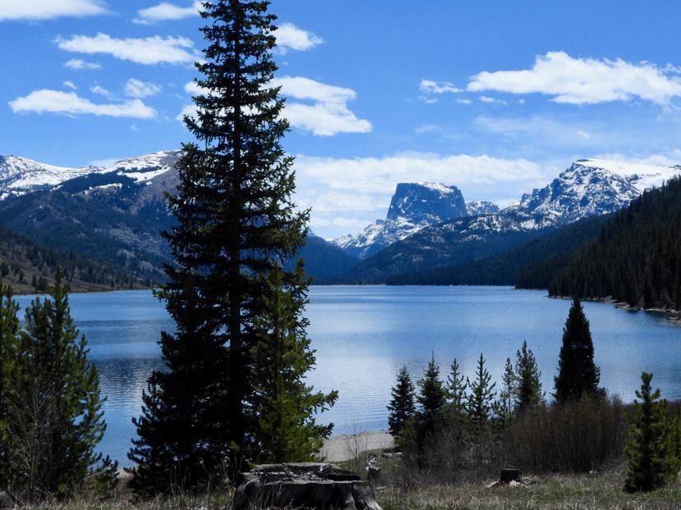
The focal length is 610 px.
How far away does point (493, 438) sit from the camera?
40120 millimetres

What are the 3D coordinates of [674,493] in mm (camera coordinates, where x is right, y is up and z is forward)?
(7916, -5637, 15088)

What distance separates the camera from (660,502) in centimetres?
1326

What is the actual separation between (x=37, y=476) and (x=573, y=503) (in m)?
18.0

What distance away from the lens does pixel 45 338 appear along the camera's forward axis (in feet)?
93.2

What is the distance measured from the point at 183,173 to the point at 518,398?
36826 millimetres

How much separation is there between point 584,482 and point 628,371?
61.9m

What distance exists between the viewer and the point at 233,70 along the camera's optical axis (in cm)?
2296

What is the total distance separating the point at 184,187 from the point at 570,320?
40856 millimetres

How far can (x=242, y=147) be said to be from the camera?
75.7 feet

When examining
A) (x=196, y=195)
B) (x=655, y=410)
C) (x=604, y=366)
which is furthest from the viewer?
(x=604, y=366)

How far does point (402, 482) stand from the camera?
21.6 metres

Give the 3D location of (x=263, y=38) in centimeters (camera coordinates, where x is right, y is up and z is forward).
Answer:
(-293, 823, 2294)

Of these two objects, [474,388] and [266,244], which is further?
[474,388]

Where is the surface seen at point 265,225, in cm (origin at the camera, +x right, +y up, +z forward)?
(-279, 109, 2261)

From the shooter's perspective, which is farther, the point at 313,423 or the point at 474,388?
the point at 474,388

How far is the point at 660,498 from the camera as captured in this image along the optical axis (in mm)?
14295

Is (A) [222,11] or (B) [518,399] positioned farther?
(B) [518,399]

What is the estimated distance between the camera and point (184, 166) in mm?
22155

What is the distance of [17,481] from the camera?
27870mm

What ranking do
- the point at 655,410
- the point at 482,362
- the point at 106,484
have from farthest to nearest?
the point at 482,362, the point at 106,484, the point at 655,410

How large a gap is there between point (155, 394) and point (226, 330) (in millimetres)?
3987

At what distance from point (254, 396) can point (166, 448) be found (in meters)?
4.16
